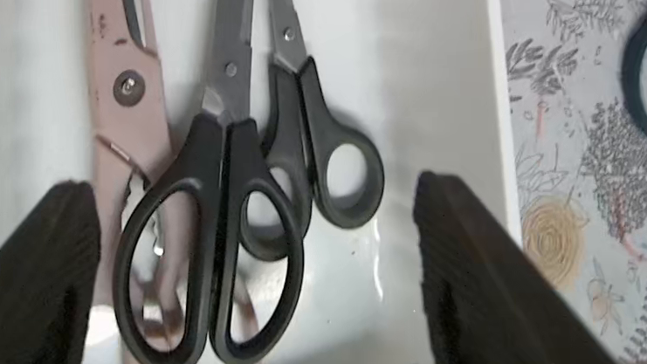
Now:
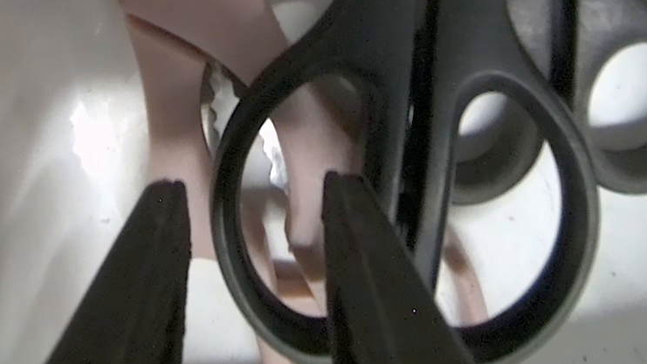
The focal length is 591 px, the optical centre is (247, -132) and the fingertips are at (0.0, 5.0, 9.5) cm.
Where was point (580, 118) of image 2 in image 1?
[311, 193]
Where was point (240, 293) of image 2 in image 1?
[127, 330]
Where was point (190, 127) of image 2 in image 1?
[117, 210]
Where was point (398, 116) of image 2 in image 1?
[213, 209]
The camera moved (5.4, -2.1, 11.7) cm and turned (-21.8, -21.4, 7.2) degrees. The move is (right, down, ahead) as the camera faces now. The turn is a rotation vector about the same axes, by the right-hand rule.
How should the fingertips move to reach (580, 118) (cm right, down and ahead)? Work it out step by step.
In image 1: (311, 193)
Lens distortion: small, but non-square pixels can throw off triangulation
Depth by eye: about 10.8 cm
Right of the camera: about 6.1 cm
Down from the camera: about 4.3 cm
From the fingertips = (right, down, depth) - fingertips = (6.1, 4.3, 10.8) - (0.0, 5.0, 9.5) = (6.1, -0.7, 1.3) cm
Would the fingertips close on that exact spot? no
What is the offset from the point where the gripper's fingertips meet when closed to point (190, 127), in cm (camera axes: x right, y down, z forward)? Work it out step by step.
In image 1: (117, 210)
Lens distortion: small, but non-square pixels can throw off triangulation
Depth by eye: about 11.1 cm
Right of the camera: about -1.1 cm
Down from the camera: about 4.6 cm
From the fingertips = (right, down, depth) - fingertips = (-1.1, 4.6, 11.1) - (0.0, 5.0, 9.5) = (-1.1, -0.4, 1.6) cm
Would the fingertips close on that exact spot? no
